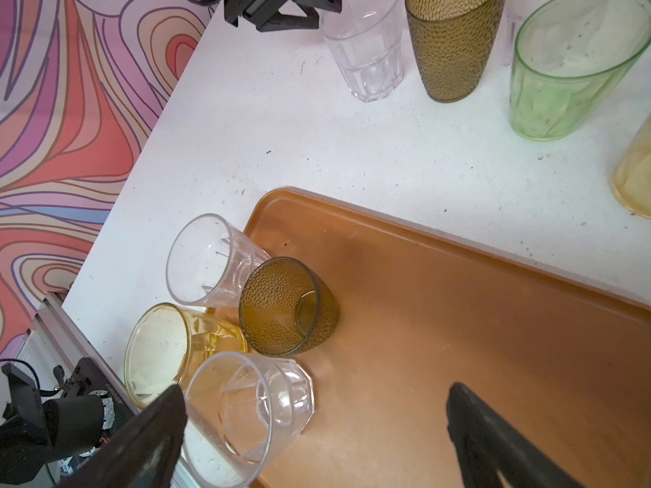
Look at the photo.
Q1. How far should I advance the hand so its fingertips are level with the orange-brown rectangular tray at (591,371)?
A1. 6.7 cm

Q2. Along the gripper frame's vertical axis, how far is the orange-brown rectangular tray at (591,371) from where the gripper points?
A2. 7.1 cm down

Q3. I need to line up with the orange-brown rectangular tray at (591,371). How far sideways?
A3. 19.5 cm right

